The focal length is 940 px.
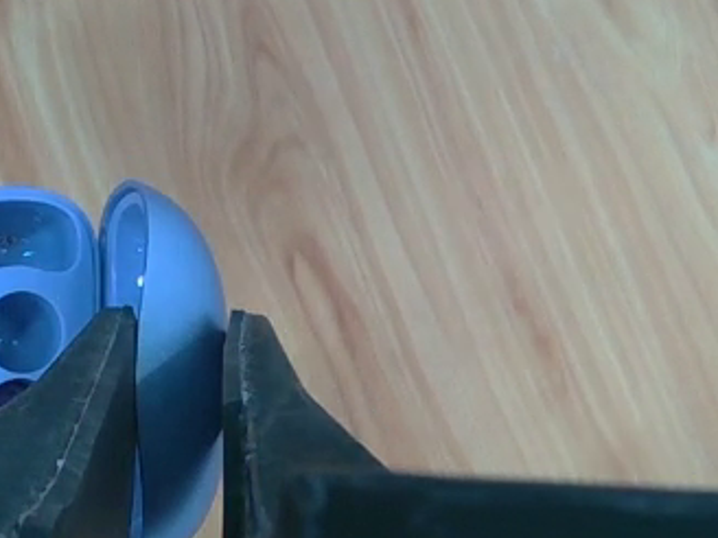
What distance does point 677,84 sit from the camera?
44.2cm

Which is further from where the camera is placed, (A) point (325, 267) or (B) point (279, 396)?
(A) point (325, 267)

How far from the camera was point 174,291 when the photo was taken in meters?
0.14

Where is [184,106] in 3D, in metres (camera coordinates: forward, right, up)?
(0.373, -0.071, 0.066)

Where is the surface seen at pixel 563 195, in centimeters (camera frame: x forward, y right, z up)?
(41.9, 8.5, 3.2)

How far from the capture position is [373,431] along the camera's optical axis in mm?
382

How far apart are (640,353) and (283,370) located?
0.34 m

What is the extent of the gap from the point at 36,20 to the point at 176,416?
0.896ft

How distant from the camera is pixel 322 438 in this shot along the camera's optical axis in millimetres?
92

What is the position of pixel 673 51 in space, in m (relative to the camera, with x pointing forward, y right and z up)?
(0.444, 0.138, 0.098)

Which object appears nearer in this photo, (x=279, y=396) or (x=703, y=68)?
(x=279, y=396)

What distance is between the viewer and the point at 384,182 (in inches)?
15.56

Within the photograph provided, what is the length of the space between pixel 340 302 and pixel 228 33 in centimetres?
12.0

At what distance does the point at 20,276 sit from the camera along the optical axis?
14.7cm

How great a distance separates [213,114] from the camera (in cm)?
37.6

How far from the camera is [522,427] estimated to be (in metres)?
0.40

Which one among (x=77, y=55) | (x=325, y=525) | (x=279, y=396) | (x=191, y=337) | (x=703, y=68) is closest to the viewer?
(x=325, y=525)

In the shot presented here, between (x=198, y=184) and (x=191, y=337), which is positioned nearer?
(x=191, y=337)

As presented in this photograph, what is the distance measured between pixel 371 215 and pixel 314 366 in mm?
66

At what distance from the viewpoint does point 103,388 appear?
107 millimetres

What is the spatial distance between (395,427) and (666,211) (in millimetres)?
155

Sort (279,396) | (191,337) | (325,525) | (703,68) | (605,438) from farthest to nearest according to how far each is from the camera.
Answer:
(703,68), (605,438), (191,337), (279,396), (325,525)

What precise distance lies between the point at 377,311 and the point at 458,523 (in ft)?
1.16
